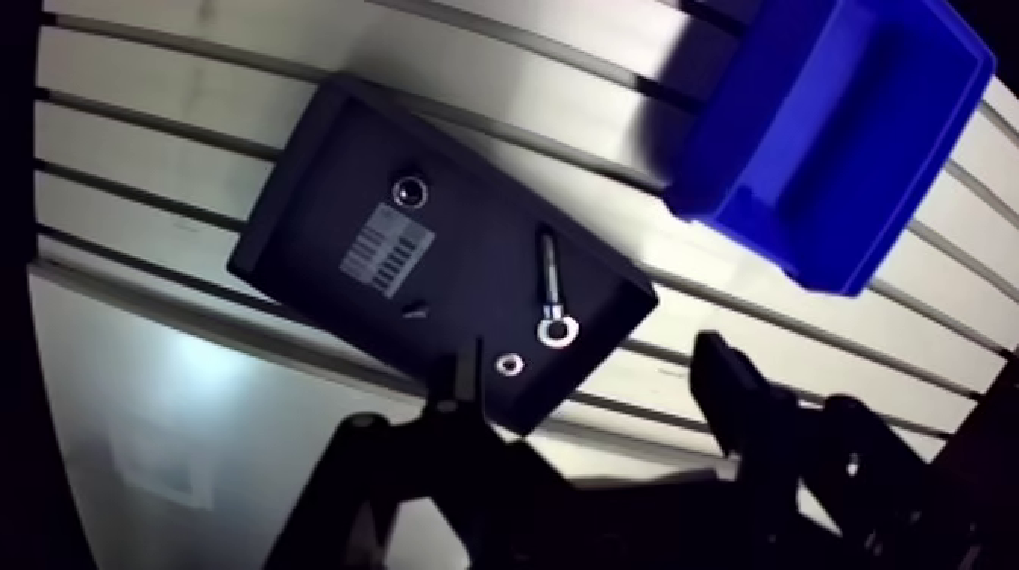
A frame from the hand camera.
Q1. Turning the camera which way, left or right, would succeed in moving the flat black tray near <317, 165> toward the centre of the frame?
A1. left

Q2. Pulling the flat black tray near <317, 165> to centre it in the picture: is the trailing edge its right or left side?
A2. left

